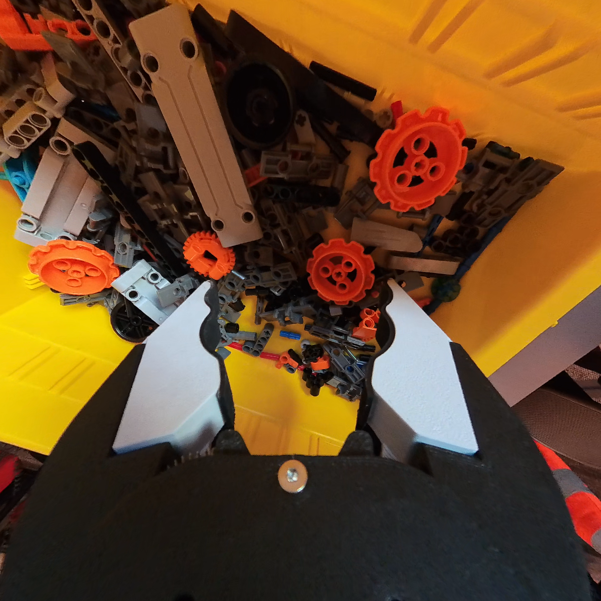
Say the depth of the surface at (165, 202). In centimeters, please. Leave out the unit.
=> 13.0
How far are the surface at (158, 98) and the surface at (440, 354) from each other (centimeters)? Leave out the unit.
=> 14.8
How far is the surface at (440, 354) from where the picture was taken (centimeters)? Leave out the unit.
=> 8.3
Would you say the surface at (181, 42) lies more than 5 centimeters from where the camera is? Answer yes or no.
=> Yes
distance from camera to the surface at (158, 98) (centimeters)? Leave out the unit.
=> 10.5
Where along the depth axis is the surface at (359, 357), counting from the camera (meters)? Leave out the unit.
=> 0.196
